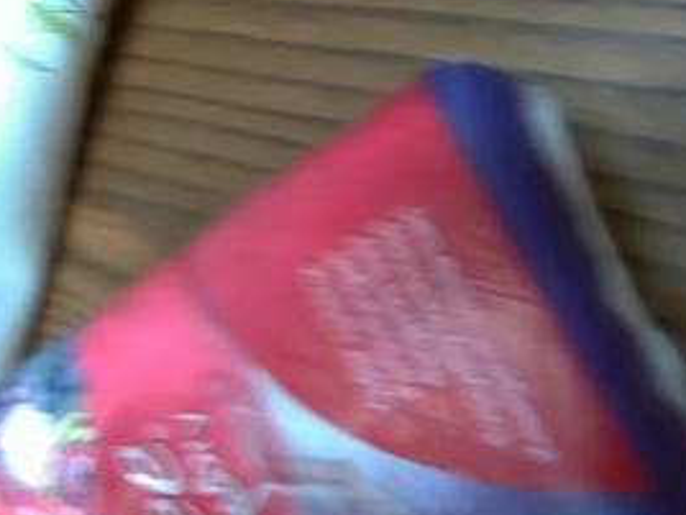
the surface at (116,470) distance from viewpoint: 13 cm
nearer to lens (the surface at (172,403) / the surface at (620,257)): the surface at (172,403)
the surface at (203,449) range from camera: 12 cm
